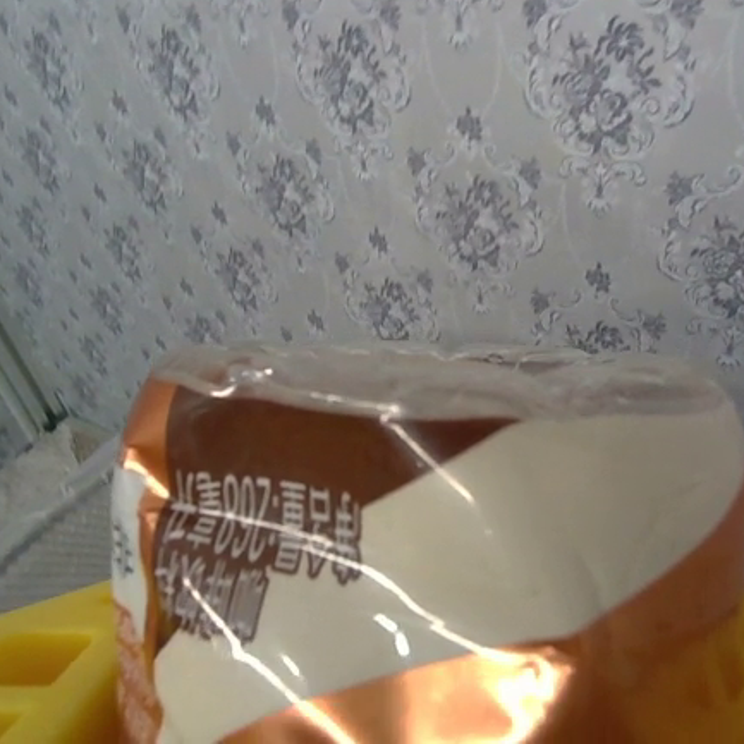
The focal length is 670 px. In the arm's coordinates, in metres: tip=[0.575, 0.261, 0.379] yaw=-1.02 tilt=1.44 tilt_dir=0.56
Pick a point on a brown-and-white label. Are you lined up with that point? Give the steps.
Brown-and-white label: at (437, 555)
Spot straight below the gripper: (411, 586)
Gap right in the image ≈ 0.006 m
Gap up in the image ≈ -0.026 m, after correcting for the viewing angle (in raw pixels, the point is above the landing spot)
Image right, in the arm's axes = (cos(yaw), sin(yaw)) = (cos(-1.02), sin(-1.02)) = (0.523, -0.852)
Image up, in the arm's axes = (-sin(yaw), cos(yaw)) = (0.852, 0.523)
Move = gap right * image right + gap up * image up = 0.006 * (0.523, -0.852) + (-0.026) * (0.852, 0.523) = (-0.019, -0.019) m
Goal = tip + move = (0.575, 0.261) + (-0.019, -0.019) = (0.556, 0.242) m
Distance to move = sqrt((-0.019)^2 + (-0.019)^2) = 0.027 m
Lined up (within 0.02 m)? 0.027 >= 0.02, so no
